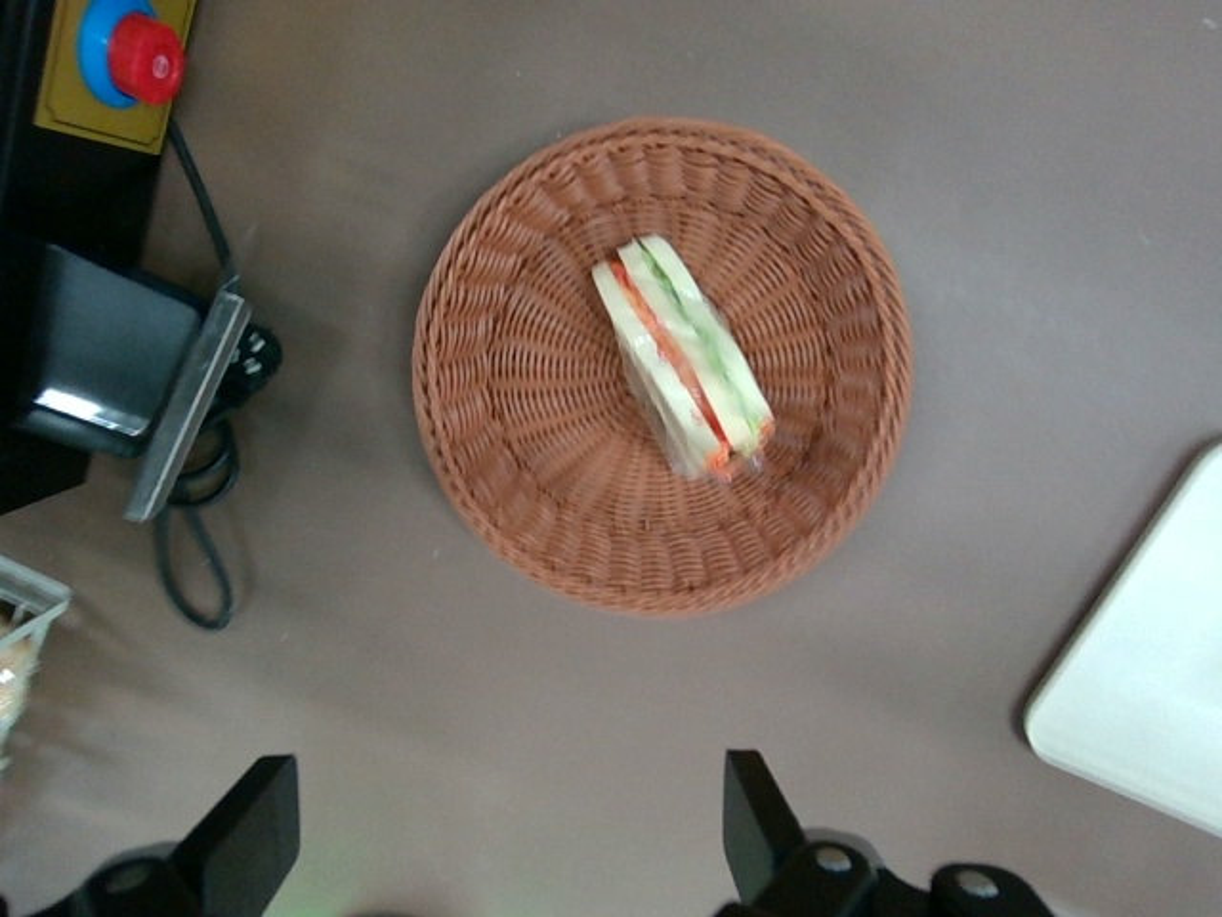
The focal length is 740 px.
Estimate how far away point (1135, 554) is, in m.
0.511
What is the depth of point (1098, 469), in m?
0.498
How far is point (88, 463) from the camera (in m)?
0.508
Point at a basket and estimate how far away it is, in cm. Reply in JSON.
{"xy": [501, 430], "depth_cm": 49.1}
